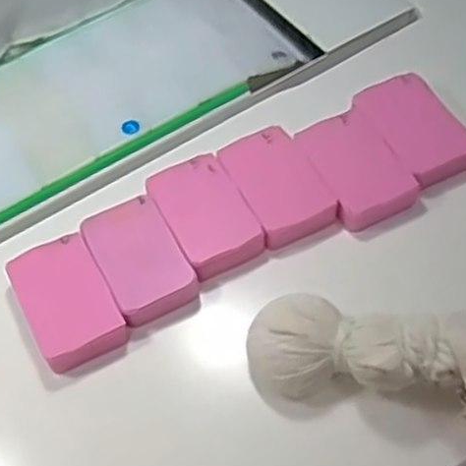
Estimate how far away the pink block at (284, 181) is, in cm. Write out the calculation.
Edge pixels: (252, 134), (310, 235)
True span ≈ 6.8 cm
Apparent span = √((310 - 252)² + (235 - 134)²) = 116 px
Focal length ≈ 740 px
Distance from the camera = focal length · true span / apparent span = 740 · 6.8 / 116 = 43.4 cm
